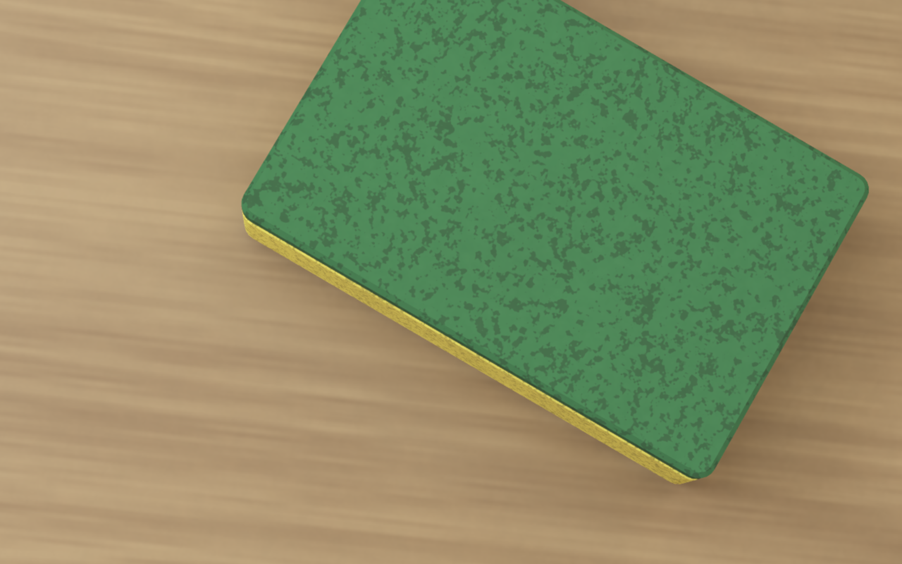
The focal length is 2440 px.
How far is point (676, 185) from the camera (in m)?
0.452
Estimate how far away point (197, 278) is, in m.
0.473
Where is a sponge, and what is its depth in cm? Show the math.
Pixel: (558, 215)
Edge pixels: (320, 68), (786, 340)
Apparent span = sqrt((786 - 320)^2 + (340 - 68)^2) = 540 px
Actual span ≈ 9.9 cm
Distance from the camera = focal length * actual span / apparent span = 2440 * 9.9 / 540 = 44.7 cm
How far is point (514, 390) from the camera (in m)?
0.470
